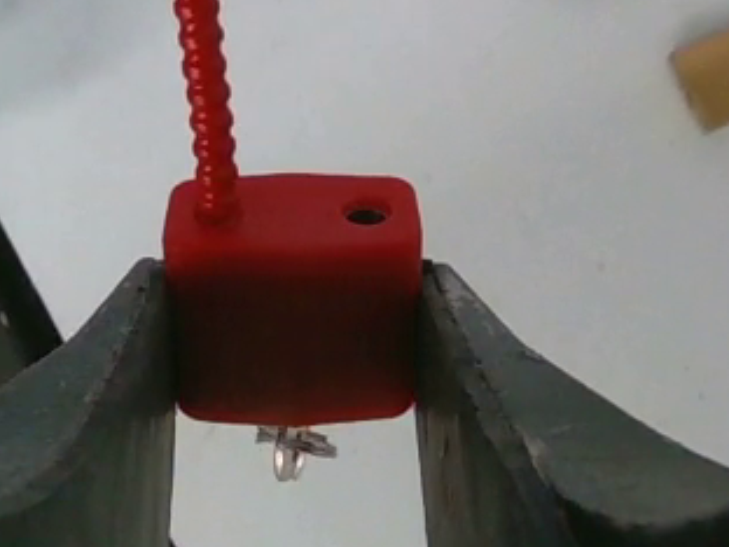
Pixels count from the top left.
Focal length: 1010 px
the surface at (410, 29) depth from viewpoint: 36 centimetres
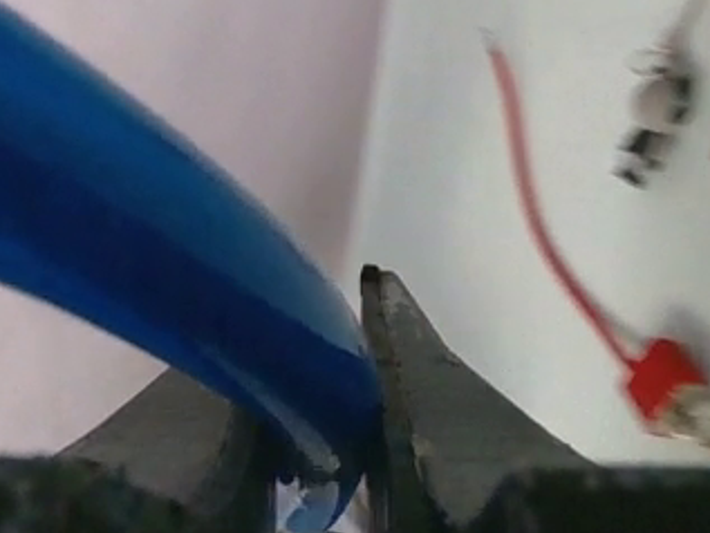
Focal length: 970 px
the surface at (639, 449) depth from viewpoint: 48 centimetres
